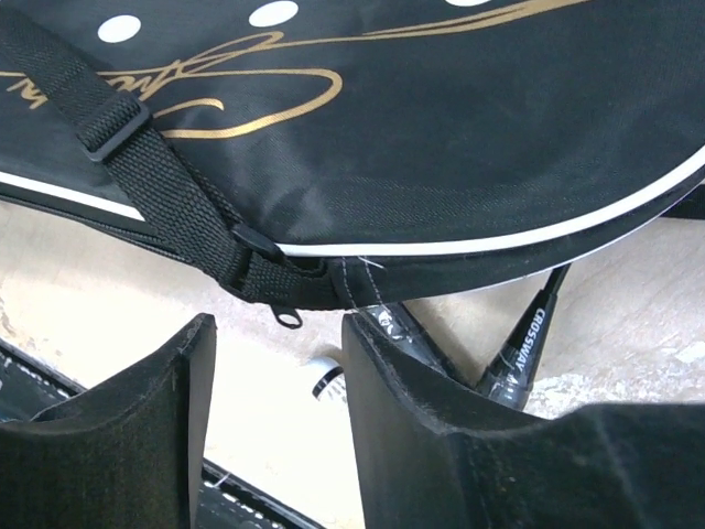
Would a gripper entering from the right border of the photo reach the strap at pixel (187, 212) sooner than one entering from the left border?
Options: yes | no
no
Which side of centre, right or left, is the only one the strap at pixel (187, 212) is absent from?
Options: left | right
right
